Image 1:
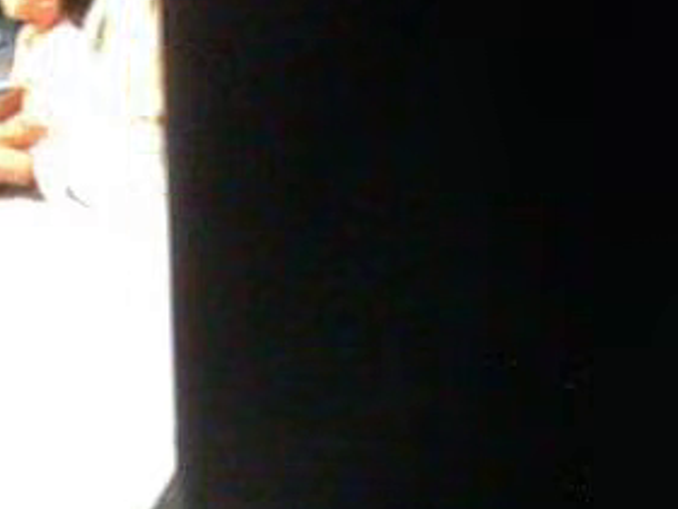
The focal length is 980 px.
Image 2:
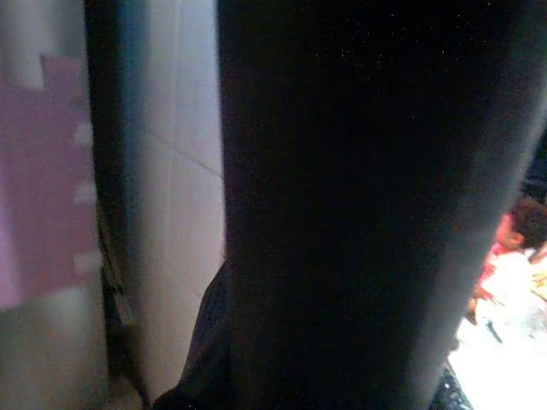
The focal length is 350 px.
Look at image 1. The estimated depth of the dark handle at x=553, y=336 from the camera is 6.4 centimeters.
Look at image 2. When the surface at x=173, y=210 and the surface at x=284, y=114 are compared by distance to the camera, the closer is the surface at x=284, y=114.
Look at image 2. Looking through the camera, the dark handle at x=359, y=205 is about 5.4 centimeters away.
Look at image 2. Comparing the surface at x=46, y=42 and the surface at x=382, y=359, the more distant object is the surface at x=46, y=42.
